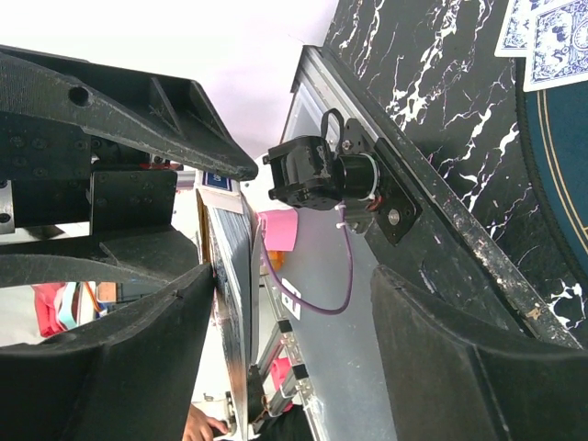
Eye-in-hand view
> Please report the distance between the lens and the spot at pixel [267, 378]. A rough figure will do. Tell me briefly.
It's about 39 inches away.
> From this vantage point, how far off is the spot at pixel [419, 219]? A rough figure will do. Tell me briefly.
It's roughly 17 inches from the lens.
> The spot at pixel [146, 140] and the spot at pixel [505, 310]: which is further from the camera? Tell me briefly.
That's the spot at pixel [505, 310].
> Tell me the distance from the viewpoint to the spot at pixel [455, 212]. A rough figure will do. Tell me briefly.
It's 15 inches away.
> Give an estimate of the distance between the spot at pixel [146, 140] and the spot at pixel [267, 378]. A rough figure will do. Tell me briefly.
~37 inches
> I need to know which of the spot at pixel [511, 313] and the spot at pixel [366, 67] is farther from the camera. Tell me briefly.
Probably the spot at pixel [366, 67].
